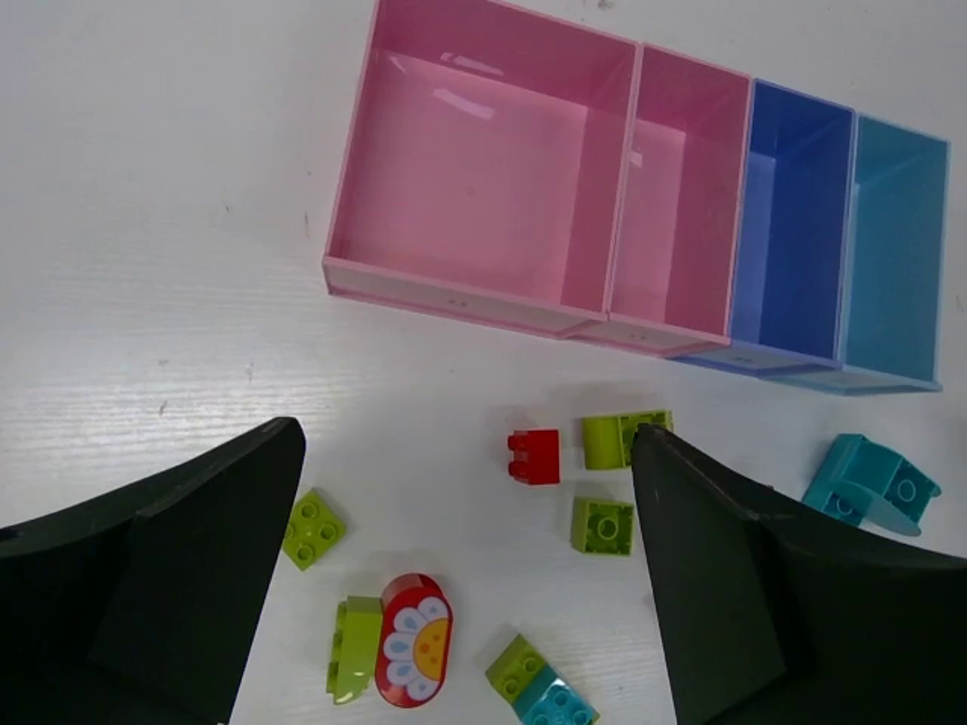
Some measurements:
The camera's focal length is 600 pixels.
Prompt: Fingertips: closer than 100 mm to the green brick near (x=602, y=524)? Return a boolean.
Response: False

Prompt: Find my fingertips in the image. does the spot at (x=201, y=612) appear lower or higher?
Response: Lower

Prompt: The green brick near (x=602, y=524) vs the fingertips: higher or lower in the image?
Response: Lower

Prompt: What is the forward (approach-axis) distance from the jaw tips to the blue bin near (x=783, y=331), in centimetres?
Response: 19.0

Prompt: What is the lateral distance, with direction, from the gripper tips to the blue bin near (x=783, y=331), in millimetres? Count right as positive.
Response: 206

